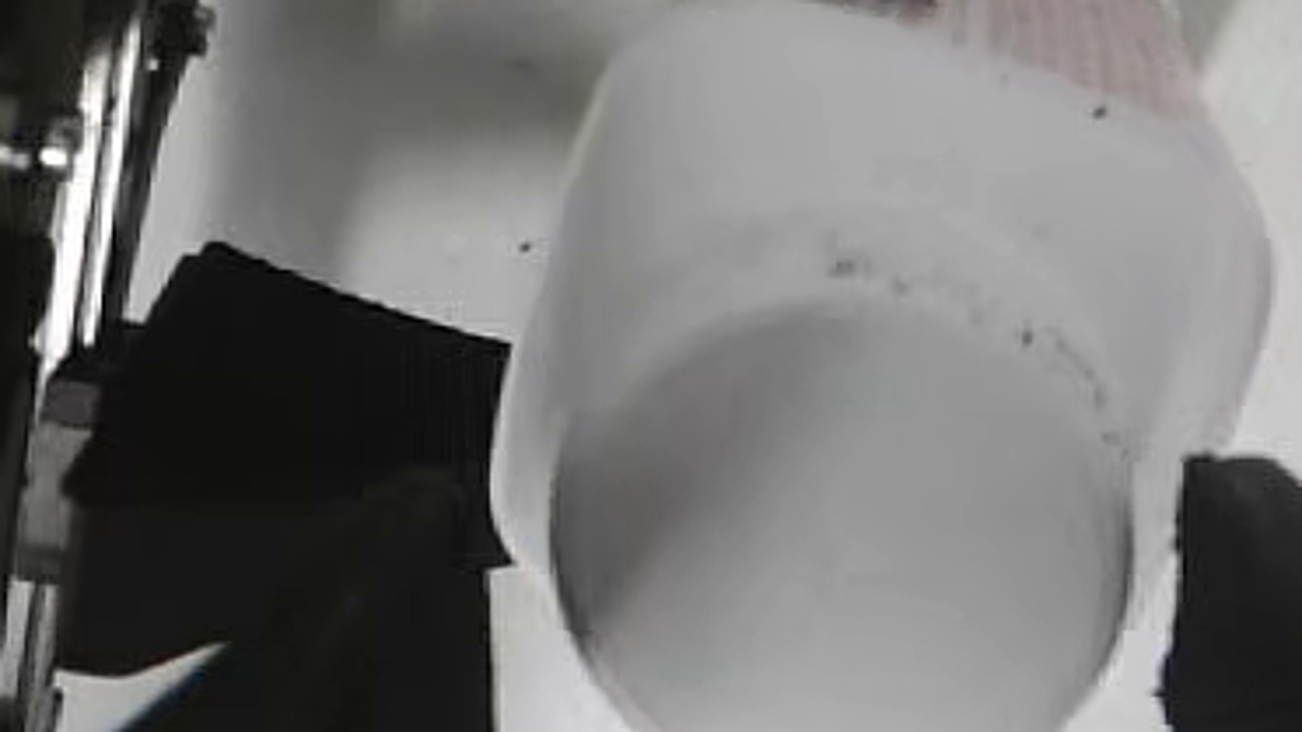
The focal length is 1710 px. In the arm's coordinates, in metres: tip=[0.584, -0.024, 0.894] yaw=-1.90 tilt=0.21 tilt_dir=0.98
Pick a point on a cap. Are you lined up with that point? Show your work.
Cap: pixel (838, 551)
Going straight down, the gripper lands at: (835, 591)
Gap right in the image ≈ 0.002 m
Gap up in the image ≈ 0.009 m
Image right, in the arm's axes = (cos(yaw), sin(yaw)) = (cos(-1.90), sin(-1.90)) = (-0.323, -0.946)
Image up, in the arm's axes = (-sin(yaw), cos(yaw)) = (0.946, -0.323)
Move = gap right * image right + gap up * image up = 0.002 * (-0.323, -0.946) + 0.009 * (0.946, -0.323) = (0.008, -0.005) m
New position = tip + move = (0.584, -0.024) + (0.008, -0.005) = (0.592, -0.029) m
Distance to move = sqrt(0.008^2 + (-0.005)^2) = 0.009 m
Lined up (within 0.02 m)? 0.009 < 0.02, so yes
